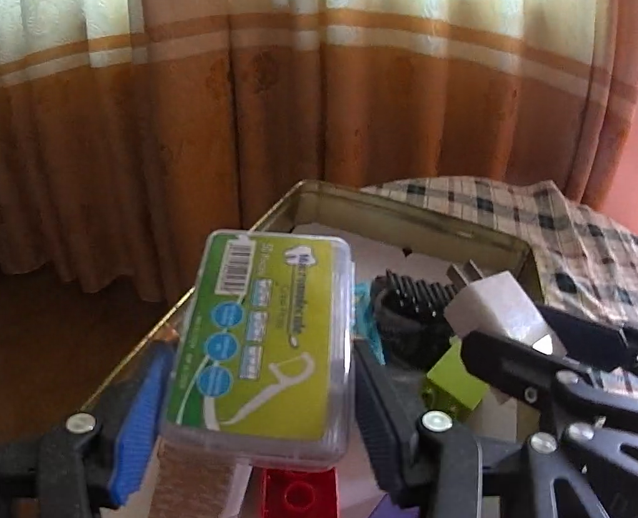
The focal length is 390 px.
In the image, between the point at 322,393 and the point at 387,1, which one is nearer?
the point at 322,393

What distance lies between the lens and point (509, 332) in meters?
0.130

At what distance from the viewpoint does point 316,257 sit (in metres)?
0.127

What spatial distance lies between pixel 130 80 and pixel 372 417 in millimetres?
781

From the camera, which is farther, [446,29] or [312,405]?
[446,29]

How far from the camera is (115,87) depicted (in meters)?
0.646

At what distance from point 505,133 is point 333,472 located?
26.09 inches

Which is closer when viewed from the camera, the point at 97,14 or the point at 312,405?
the point at 312,405

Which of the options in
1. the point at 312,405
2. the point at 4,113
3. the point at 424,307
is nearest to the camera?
the point at 312,405

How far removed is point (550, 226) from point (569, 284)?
0.102m

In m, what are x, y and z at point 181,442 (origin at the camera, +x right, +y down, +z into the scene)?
(-0.035, 0.049, 0.088)

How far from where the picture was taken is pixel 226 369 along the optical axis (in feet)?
0.328

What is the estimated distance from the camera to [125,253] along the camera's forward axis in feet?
3.241

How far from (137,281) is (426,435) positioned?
1.020 metres

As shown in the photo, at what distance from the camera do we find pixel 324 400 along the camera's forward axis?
0.097 metres

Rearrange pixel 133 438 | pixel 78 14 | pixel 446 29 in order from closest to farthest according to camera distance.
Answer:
pixel 133 438 → pixel 446 29 → pixel 78 14

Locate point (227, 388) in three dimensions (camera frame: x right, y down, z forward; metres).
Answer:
(-0.024, 0.035, 0.096)

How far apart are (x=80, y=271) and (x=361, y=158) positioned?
0.851 metres

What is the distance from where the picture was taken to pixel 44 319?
95.2 centimetres

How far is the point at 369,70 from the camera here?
2.013ft

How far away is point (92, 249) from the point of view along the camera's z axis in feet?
3.089

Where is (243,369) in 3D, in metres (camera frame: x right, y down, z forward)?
(-0.020, 0.031, 0.100)

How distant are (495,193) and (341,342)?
39.0 cm
